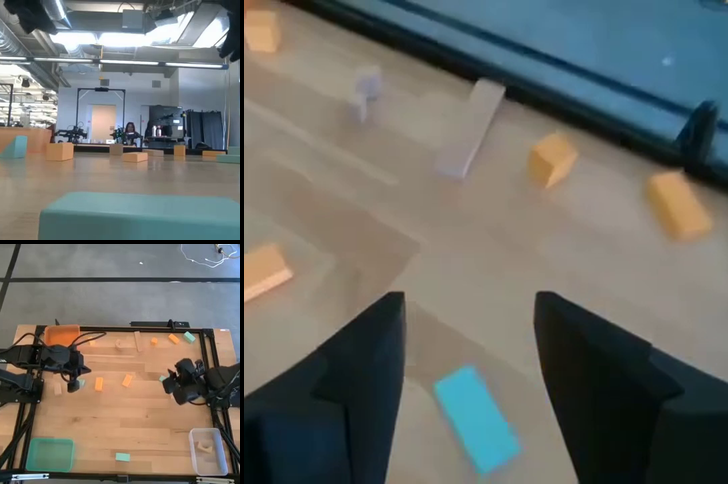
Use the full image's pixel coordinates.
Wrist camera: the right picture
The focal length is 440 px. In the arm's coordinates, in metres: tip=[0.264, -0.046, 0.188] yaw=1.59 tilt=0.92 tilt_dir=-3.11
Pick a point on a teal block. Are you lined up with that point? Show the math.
Teal block: at (476, 413)
Spot straight below the gripper: (455, 437)
Gap right in the picture ~ 0.012 m
Gap up in the picture ~ 0.014 m
Picture right, in the arm's axes = (cos(yaw), sin(yaw)) = (cos(1.59), sin(1.59)) = (-0.019, 1.000)
Picture up, in the arm's axes = (-sin(yaw), cos(yaw)) = (-1.000, -0.019)
Move = gap right * picture right + gap up * picture up = 0.012 * (-0.019, 1.000) + 0.014 * (-1.000, -0.019) = (-0.014, 0.012) m
New position = tip + move = (0.264, -0.046) + (-0.014, 0.012) = (0.250, -0.034) m
Distance to move = sqrt((-0.014)**2 + 0.012**2) = 0.018 m
Lined up (within 0.02 m)? 0.018 < 0.02, so yes
